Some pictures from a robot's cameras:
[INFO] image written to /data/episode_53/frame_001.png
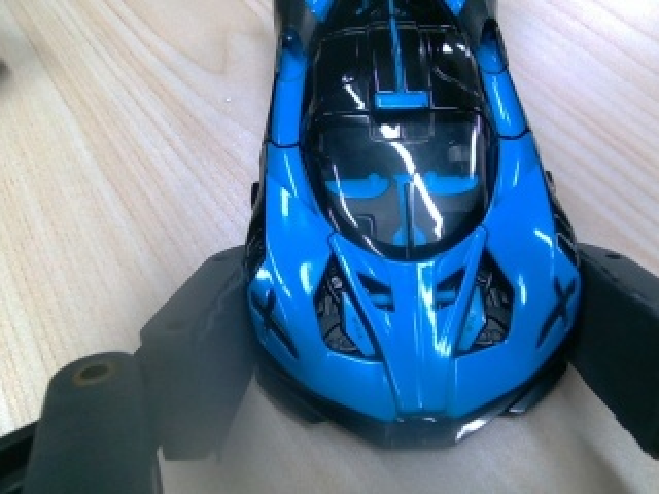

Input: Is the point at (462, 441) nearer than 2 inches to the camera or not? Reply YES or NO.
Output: NO
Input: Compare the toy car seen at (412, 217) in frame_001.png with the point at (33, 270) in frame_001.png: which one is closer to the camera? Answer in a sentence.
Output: Pretty sure it's the toy car seen at (412, 217) in frame_001.png.
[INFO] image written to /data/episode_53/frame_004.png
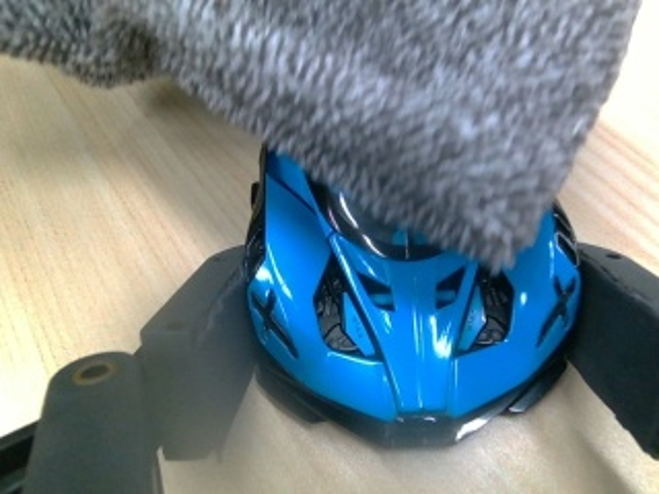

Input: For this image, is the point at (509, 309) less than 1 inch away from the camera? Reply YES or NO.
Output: NO
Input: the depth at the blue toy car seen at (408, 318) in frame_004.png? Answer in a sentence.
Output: That's 2.9 inches.
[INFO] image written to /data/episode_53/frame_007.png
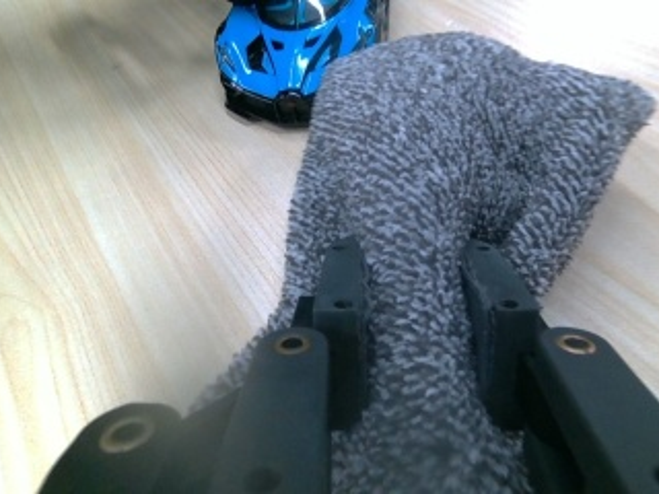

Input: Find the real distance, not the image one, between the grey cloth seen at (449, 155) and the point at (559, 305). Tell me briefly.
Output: Around 2.4 inches.
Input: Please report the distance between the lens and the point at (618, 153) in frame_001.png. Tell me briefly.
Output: 4.9 inches or so.
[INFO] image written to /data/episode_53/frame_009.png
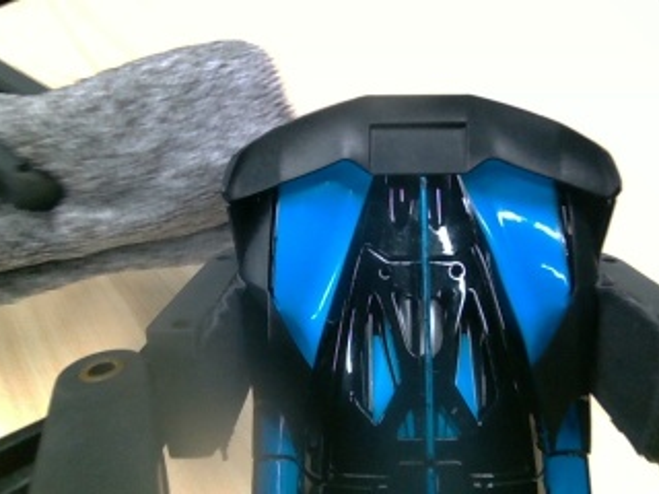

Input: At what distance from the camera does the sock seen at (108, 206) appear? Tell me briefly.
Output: Looks like 5.9 inches.
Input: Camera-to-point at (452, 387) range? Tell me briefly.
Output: Maybe 2.9 inches.
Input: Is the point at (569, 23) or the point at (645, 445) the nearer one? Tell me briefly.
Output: The point at (645, 445), it seems.
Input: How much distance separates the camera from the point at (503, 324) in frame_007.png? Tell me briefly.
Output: Approximately 2.7 inches.
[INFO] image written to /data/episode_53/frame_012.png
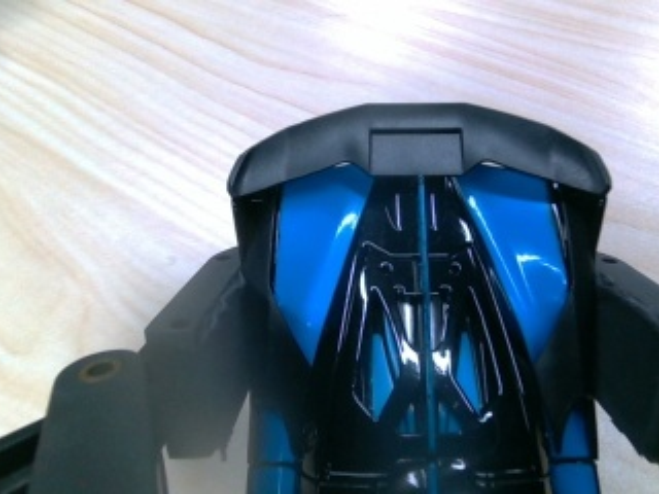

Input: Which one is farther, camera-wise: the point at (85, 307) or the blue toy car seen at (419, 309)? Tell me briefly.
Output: The point at (85, 307), I'd say.
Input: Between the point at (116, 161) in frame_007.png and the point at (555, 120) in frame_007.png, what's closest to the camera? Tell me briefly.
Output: the point at (555, 120) in frame_007.png
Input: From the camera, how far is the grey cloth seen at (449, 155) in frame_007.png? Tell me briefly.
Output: 3.7 inches from the camera.
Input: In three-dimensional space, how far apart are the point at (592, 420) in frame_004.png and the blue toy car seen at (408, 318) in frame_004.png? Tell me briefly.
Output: ~2.1 inches
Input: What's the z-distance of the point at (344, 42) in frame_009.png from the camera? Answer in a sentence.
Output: That's 12.9 inches.
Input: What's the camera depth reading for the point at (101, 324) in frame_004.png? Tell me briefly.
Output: Roughly 4.5 inches from the viewpoint.
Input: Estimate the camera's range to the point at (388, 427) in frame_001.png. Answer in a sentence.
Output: The point at (388, 427) in frame_001.png sits about 3.1 inches away.
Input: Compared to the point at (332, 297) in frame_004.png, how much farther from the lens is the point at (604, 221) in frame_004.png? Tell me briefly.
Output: Around 1.5 inches deeper.
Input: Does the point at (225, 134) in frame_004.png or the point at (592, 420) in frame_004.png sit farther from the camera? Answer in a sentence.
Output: The more distant is the point at (225, 134) in frame_004.png.
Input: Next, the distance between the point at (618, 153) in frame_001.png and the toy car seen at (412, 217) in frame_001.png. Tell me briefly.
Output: Approximately 3.6 inches.
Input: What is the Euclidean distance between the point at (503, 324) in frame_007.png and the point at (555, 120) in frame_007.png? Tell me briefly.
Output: Just about 2.1 inches.
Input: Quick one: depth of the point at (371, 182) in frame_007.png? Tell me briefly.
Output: Approximately 3.8 inches.
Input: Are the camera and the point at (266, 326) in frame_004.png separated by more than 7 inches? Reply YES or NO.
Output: NO
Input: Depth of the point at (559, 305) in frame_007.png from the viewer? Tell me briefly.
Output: Close to 4.8 inches.
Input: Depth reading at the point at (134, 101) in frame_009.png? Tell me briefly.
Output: Depth: 5.5 inches.
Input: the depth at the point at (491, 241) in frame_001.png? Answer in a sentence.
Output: Its depth is about 3.0 inches.
